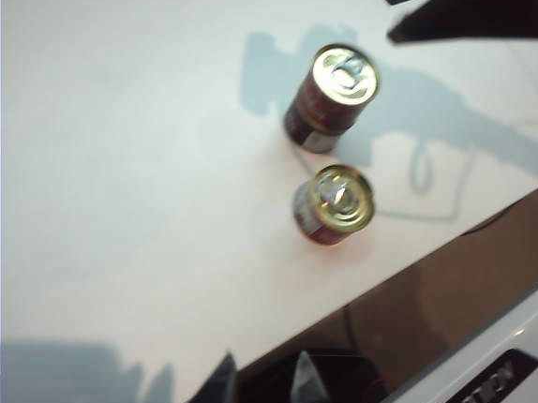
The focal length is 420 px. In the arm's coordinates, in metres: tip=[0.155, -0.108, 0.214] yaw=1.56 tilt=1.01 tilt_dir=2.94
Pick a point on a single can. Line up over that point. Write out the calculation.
Single can: pixel (336, 203)
Spot straight below the gripper: (195, 400)
Error right in the image ≈ 0.079 m
Error up in the image ≈ 0.130 m
Image right, in the arm's axes = (cos(yaw), sin(yaw)) = (cos(1.56), sin(1.56)) = (0.011, 1.000)
Image up, in the arm's axes = (-sin(yaw), cos(yaw)) = (-1.000, 0.011)
Move = error right · image right + error up · image up = 0.079 · (0.011, 1.000) + 0.130 · (-1.000, 0.011) = (-0.129, 0.080) m
Goal = tip + move = (0.155, -0.108) + (-0.129, 0.080) = (0.026, -0.028) m
Distance to move = √((-0.129)² + 0.080²) = 0.152 m
Lined up before moving (within 0.02 m)? 0.152 ≥ 0.02, so no
